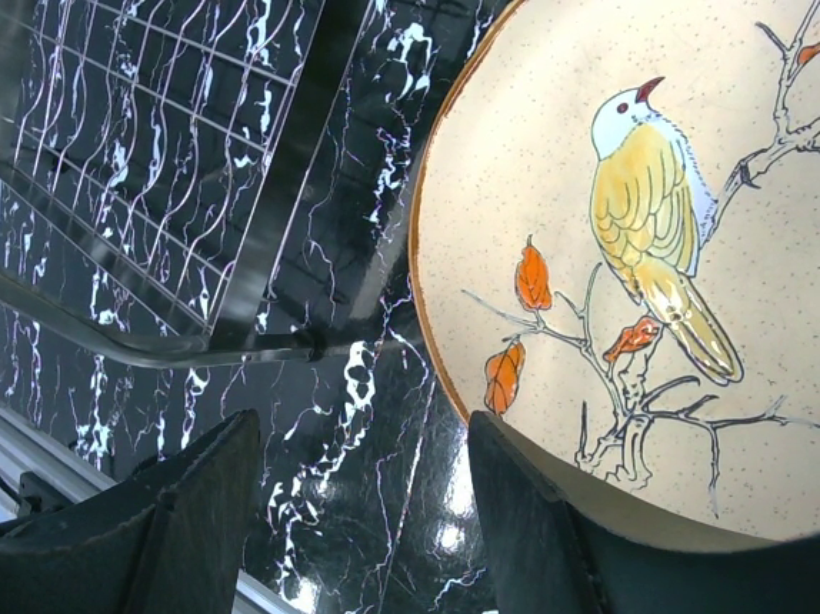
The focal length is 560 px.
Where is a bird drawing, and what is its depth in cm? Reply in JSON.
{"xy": [653, 203], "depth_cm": 18.4}
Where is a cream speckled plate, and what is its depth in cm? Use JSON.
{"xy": [615, 236], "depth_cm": 19.3}
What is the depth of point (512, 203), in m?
0.219
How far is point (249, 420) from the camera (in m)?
0.135
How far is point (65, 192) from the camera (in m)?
0.560
